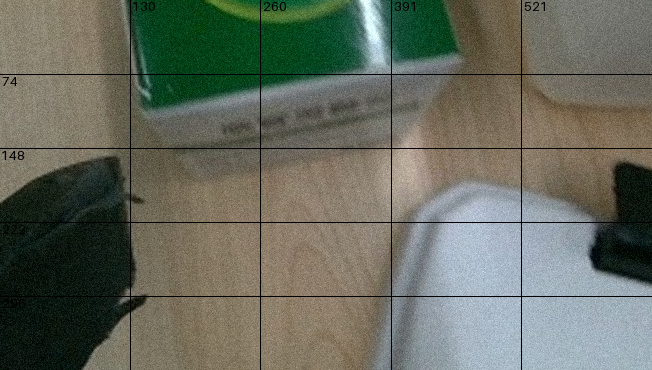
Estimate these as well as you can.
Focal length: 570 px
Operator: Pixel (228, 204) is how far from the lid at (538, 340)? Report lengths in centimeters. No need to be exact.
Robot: ~12cm
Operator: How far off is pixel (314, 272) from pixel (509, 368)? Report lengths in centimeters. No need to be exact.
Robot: ~7cm
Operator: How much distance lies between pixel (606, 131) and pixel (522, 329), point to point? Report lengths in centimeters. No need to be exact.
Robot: ~8cm
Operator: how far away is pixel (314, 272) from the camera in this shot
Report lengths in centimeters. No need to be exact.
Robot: ~20cm
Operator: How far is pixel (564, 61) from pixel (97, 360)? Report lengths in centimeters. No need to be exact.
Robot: ~19cm
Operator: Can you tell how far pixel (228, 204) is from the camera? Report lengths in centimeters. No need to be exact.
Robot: ~20cm
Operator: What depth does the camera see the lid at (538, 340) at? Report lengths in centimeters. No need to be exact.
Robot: ~19cm
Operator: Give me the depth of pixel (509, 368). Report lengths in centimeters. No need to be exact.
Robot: ~19cm
